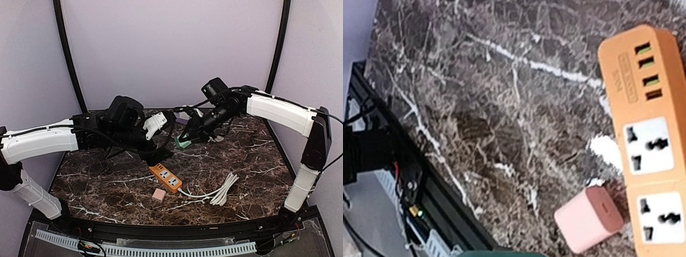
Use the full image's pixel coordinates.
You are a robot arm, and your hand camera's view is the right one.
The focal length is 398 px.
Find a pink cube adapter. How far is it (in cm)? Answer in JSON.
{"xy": [587, 219], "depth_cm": 30.0}
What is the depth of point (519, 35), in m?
0.368
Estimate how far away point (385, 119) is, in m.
0.594
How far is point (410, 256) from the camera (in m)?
0.604
